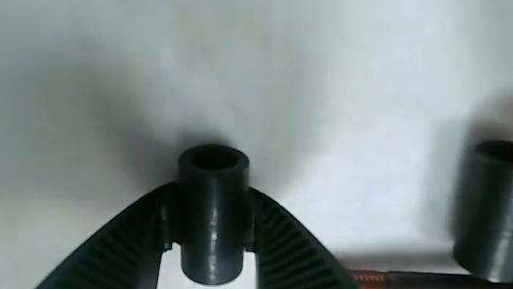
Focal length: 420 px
Question: width of the upright black sleeve? Answer in centimetres. Number only.
Answer: 2.0

Question: Estimate the actual length of the upright black sleeve. Answer in centimetres. Number only.
Answer: 4.4

Question: Next, the distance between the copper bolt @ x=429, y=287 and the upright black sleeve @ x=212, y=210. Answer in centimetres. Number only.
Answer: 8.6

